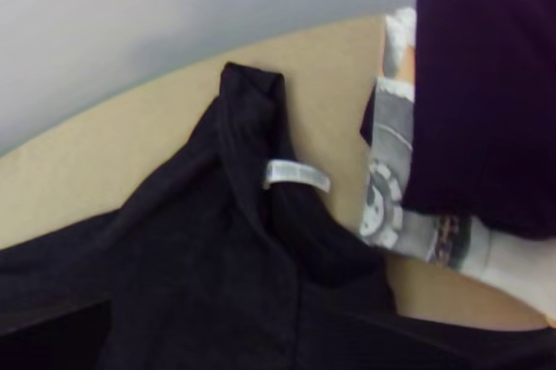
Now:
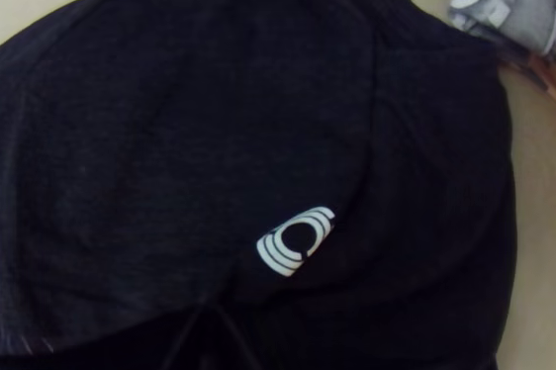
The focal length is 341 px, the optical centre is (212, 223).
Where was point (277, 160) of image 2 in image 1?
[239, 357]
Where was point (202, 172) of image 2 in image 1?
[195, 364]
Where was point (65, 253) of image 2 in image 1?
out of view
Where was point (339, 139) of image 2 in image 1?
[277, 343]
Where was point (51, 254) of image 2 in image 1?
out of view
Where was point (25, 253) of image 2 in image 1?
out of view
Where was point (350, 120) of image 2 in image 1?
[284, 329]
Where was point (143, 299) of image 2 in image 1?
out of view
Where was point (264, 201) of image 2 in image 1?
out of view
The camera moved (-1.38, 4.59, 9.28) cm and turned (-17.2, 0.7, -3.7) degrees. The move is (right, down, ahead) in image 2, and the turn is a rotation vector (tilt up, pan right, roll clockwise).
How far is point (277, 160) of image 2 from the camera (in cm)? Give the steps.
Match in image 1: (239, 357)
Lens distortion: too large to triangulate
Estimated depth: about 12.7 cm
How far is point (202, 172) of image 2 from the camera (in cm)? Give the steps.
Match in image 1: (195, 364)
Lens distortion: too large to triangulate
Estimated depth: about 13.5 cm
